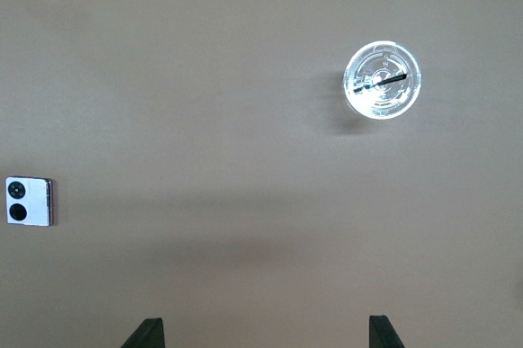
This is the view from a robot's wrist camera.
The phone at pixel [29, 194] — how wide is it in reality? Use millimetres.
79 mm

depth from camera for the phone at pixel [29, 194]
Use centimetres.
60.8 cm

